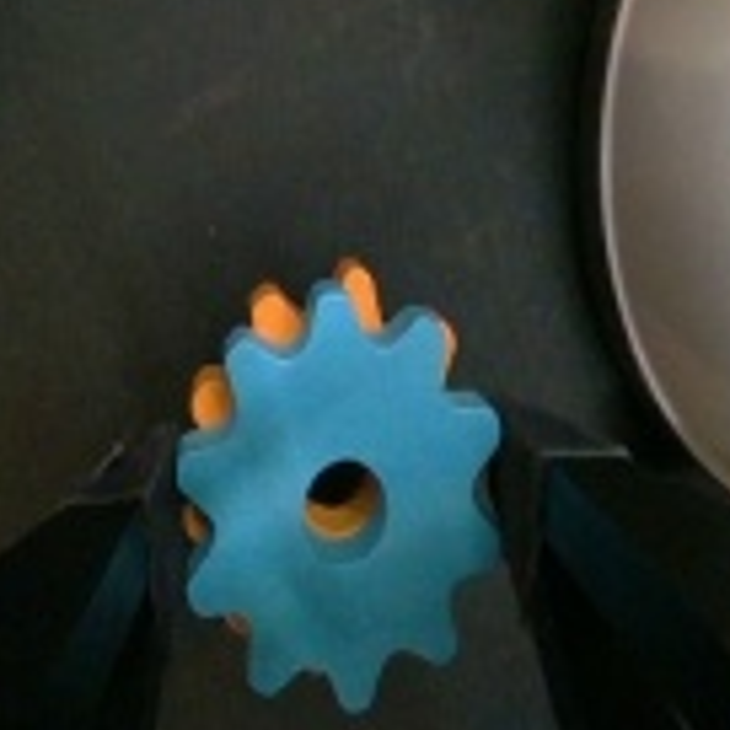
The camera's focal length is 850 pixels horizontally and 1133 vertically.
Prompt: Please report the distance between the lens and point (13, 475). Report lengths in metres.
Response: 0.179

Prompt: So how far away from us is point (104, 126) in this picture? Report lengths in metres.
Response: 0.175

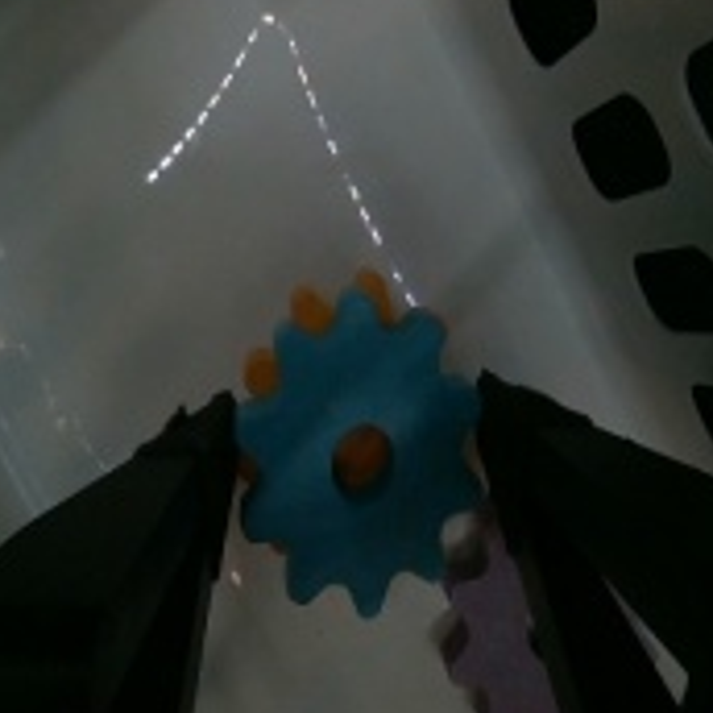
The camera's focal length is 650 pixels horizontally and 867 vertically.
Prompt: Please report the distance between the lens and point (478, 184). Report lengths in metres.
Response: 0.164

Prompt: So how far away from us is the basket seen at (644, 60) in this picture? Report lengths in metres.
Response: 0.112

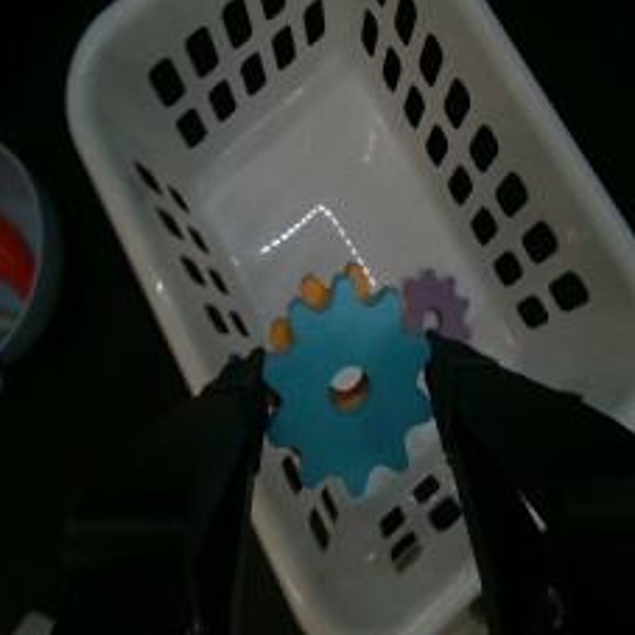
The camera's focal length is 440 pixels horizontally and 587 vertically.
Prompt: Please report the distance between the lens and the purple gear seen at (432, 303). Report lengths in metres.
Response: 0.302

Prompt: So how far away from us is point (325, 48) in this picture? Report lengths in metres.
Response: 0.326

